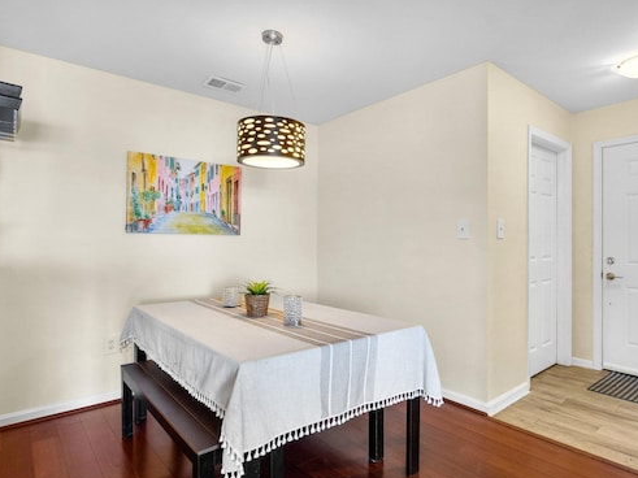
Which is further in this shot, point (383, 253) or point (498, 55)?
point (383, 253)

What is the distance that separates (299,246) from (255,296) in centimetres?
192

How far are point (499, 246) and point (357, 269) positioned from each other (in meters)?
1.37

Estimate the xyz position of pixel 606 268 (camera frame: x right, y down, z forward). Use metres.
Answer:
(2.65, 0.27, 3.46)

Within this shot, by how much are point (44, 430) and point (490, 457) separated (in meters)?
2.71

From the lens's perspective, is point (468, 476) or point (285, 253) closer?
point (468, 476)

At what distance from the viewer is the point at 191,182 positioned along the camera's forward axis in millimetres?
3328

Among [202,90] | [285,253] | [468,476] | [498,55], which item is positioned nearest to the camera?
[468,476]

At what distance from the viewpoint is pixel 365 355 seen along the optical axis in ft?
5.69

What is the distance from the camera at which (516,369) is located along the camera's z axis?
288 centimetres

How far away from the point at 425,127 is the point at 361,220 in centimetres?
103

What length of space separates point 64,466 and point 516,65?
3.68 metres

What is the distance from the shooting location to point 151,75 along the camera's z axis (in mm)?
3030

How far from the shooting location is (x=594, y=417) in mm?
2531

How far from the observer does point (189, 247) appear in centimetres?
332

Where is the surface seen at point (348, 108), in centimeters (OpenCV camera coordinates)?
(29, -122, 370)

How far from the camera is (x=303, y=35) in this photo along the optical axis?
2.41 meters

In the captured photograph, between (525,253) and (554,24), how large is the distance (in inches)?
62.0

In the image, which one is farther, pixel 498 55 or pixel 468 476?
pixel 498 55

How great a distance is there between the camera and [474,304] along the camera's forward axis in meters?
2.71

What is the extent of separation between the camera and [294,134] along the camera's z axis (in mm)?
2122

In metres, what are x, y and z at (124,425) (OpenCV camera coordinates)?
(-1.17, 1.13, 2.39)

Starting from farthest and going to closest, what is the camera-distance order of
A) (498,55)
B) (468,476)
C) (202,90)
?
(202,90) → (498,55) → (468,476)
